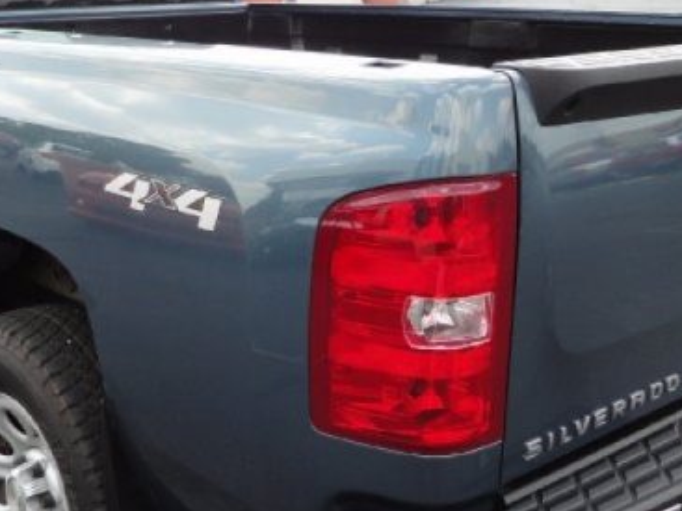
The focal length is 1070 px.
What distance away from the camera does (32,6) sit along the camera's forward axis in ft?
12.3

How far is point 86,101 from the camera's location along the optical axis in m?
2.15

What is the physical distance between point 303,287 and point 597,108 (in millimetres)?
568

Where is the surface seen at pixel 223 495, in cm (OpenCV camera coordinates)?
(-22, 45, 200)

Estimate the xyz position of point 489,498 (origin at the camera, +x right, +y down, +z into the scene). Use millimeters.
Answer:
(252, 414, 1856)

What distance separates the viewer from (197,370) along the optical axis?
1.94 m

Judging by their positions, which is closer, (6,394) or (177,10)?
(6,394)

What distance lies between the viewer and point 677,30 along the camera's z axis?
3322mm

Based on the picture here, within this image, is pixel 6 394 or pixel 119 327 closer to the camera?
pixel 119 327

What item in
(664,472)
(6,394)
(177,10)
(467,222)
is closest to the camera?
(467,222)

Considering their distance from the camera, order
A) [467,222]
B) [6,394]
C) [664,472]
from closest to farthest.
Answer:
[467,222], [664,472], [6,394]

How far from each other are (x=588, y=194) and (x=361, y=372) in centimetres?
48

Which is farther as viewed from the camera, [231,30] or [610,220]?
[231,30]

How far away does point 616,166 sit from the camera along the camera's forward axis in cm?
184

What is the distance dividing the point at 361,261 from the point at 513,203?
0.26 m

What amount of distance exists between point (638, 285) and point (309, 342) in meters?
0.62

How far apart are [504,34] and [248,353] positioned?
2395 millimetres

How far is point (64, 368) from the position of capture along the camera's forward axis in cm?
228

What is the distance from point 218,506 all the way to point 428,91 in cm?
89

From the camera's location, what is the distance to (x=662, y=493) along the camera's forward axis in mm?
1922

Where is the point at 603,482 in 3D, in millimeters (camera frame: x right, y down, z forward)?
(463, 401, 1937)

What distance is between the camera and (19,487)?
2.48 metres

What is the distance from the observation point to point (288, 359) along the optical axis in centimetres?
179
